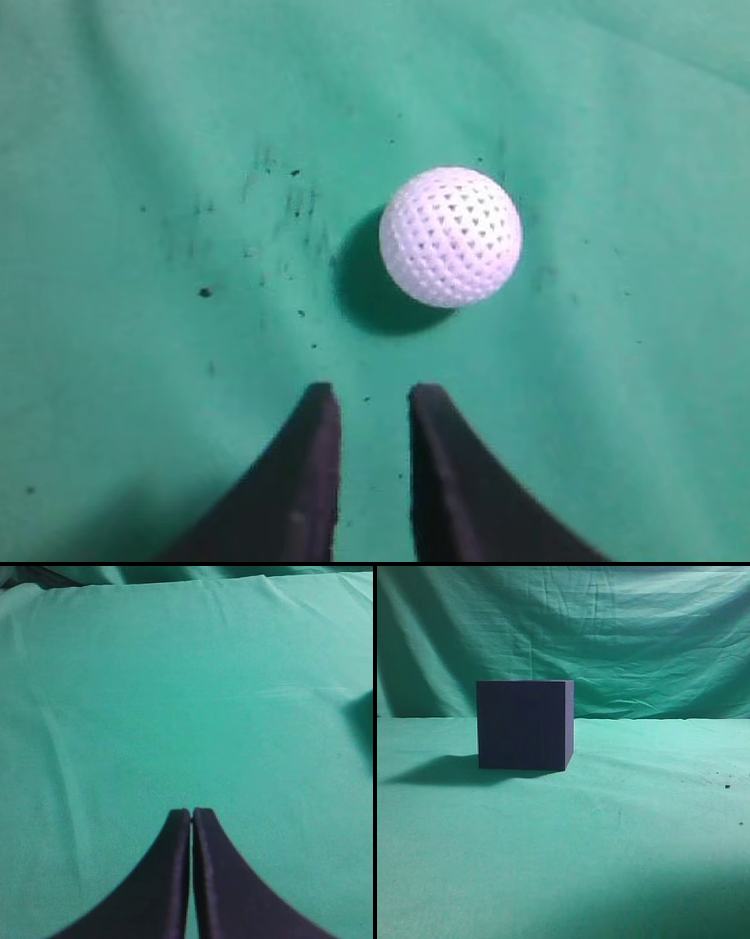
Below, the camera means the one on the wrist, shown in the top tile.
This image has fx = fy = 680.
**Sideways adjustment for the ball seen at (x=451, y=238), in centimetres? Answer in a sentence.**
The left/right gap between the gripper fingers and the ball seen at (x=451, y=238) measures 2.3 centimetres to the right.

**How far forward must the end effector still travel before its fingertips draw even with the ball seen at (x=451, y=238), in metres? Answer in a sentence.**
In the gripper's forward direction, the gap from the tips to the ball seen at (x=451, y=238) measures 0.065 metres.

